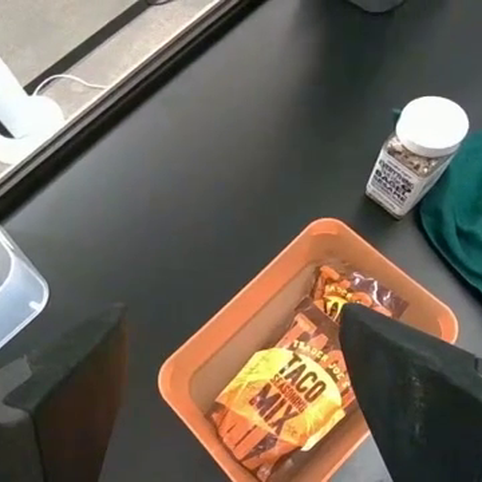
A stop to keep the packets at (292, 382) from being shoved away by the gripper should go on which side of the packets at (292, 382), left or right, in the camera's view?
right
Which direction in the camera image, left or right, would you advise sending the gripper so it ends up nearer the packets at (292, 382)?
right
